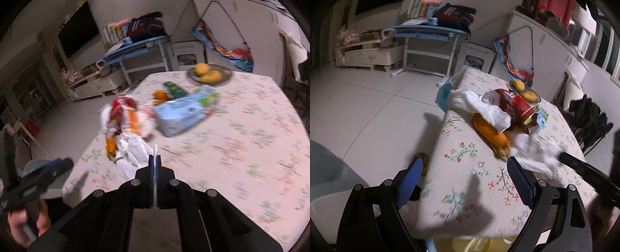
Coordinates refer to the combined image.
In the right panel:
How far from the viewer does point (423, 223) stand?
0.09 meters

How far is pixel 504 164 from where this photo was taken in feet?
0.57

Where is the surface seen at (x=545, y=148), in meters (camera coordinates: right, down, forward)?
(0.127, 0.035, 0.153)

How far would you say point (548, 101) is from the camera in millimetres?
1225

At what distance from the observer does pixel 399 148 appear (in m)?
0.58

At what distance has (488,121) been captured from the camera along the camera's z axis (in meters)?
0.19

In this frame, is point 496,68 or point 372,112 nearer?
point 372,112

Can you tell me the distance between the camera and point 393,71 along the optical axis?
1.12 metres

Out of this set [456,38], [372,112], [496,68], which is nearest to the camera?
[372,112]

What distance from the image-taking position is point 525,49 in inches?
35.33

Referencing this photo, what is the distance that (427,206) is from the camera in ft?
0.34

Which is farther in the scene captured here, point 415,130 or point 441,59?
point 441,59

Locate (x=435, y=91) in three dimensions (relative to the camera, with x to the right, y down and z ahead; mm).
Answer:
(-265, -321, 1052)

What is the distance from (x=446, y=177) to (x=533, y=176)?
0.325ft

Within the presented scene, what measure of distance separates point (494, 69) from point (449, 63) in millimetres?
481

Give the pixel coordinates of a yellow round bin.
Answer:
(470, 244)

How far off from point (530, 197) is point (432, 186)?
10.5cm

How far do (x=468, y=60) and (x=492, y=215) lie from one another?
1.26m
